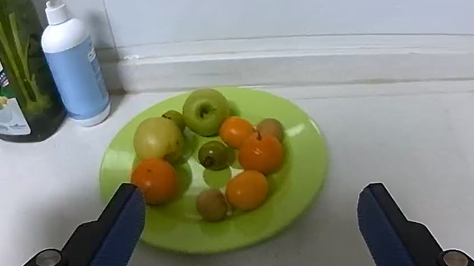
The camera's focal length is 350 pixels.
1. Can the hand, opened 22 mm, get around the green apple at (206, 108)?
no
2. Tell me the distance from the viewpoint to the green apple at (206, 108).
approx. 35.7 cm
